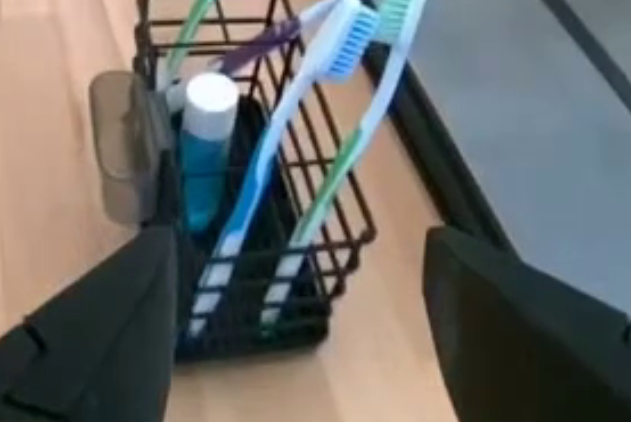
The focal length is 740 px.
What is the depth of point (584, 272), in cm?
146.0
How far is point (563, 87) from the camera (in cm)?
180.6
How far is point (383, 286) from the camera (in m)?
0.385
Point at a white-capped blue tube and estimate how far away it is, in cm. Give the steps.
Pixel: (210, 151)
Endpoints: (196, 236), (213, 75)
Span in pixels = √((213 - 196)² + (236 - 75)²) = 162 px
Physical span ≈ 7.5 cm
Distance = focal length · physical span / span in pixels = 740 · 7.5 / 162 = 34.3 cm
